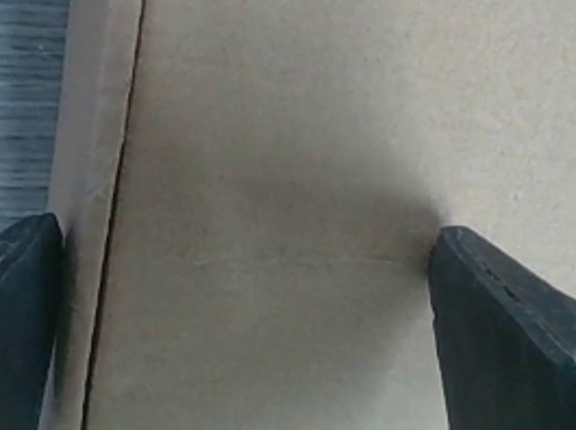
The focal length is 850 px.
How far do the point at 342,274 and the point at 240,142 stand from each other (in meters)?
0.030

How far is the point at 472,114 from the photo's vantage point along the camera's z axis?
150mm

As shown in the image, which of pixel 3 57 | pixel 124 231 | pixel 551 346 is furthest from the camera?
pixel 3 57

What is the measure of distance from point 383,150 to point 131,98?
0.044 meters

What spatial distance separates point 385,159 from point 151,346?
5.0cm

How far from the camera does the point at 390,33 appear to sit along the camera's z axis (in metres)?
0.142

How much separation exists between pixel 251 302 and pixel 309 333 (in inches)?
0.48

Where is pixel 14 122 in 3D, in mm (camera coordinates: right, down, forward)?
(-59, -20, 181)

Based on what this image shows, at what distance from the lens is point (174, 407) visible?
14.3 cm

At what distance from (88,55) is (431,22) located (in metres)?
0.059

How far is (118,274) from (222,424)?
3.2 centimetres

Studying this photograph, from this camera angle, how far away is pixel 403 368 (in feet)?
0.509

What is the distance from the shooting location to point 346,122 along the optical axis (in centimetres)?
14.3

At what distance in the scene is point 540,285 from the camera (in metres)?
0.115

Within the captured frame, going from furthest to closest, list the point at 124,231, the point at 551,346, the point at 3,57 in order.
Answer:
the point at 3,57
the point at 124,231
the point at 551,346

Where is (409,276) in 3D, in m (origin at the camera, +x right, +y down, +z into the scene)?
(0.021, 0.011, 0.152)

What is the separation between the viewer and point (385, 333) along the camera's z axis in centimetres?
15.3

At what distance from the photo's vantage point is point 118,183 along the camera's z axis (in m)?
0.132

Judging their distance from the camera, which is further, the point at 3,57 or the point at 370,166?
the point at 3,57

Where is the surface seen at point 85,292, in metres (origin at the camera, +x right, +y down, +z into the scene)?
(-0.032, 0.012, 0.135)

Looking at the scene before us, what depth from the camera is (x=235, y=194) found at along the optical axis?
13.9 cm
